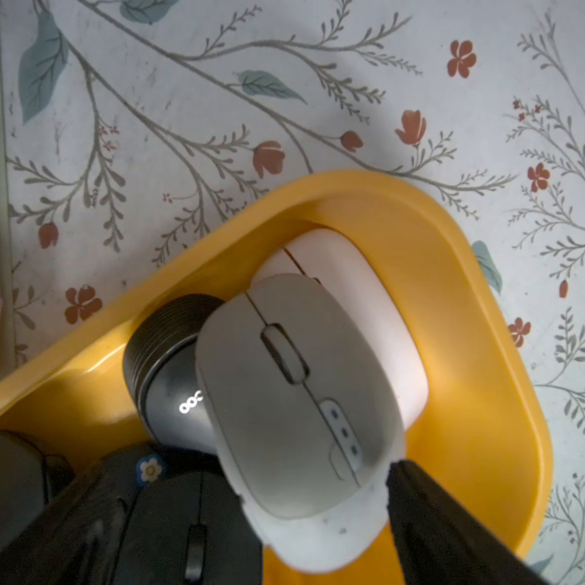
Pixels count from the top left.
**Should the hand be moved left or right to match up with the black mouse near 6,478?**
left

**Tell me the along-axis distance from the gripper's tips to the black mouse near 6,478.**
around 16 millimetres

